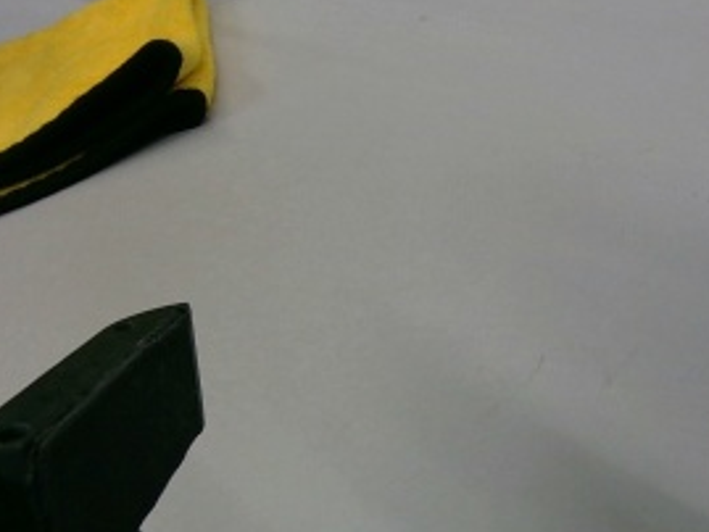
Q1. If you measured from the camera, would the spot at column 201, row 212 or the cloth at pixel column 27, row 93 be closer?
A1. the spot at column 201, row 212

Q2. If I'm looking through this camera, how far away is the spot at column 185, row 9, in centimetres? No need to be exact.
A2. 31 centimetres

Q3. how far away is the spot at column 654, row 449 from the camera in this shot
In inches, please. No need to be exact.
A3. 5 inches

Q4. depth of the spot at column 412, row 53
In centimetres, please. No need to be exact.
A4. 28 centimetres

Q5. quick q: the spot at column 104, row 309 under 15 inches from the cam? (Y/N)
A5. Y

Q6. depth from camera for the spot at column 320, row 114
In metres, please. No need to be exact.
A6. 0.26 metres

